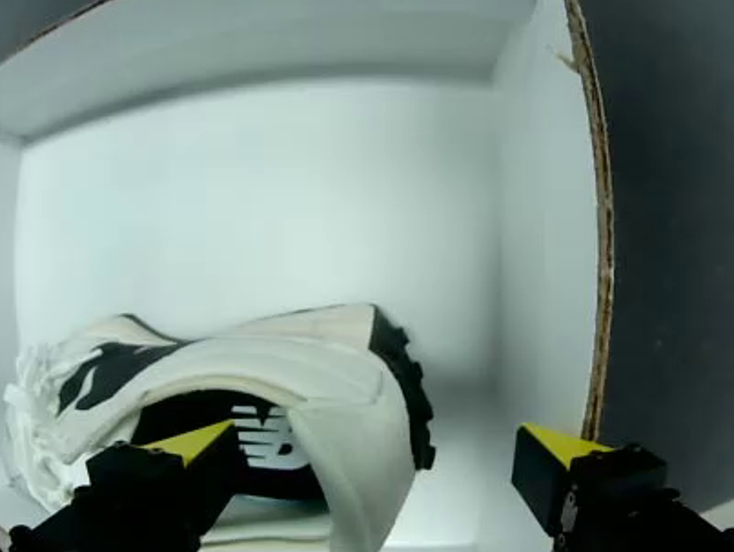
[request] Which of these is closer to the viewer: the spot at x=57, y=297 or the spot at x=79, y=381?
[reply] The spot at x=79, y=381
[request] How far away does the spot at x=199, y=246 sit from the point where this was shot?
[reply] 205 millimeters
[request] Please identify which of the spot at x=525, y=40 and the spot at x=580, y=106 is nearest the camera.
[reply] The spot at x=580, y=106
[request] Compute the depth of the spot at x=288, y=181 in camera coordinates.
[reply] 200 millimeters
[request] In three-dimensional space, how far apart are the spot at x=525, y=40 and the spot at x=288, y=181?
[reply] 138 millimeters
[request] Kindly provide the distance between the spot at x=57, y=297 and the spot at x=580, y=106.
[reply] 323 millimeters
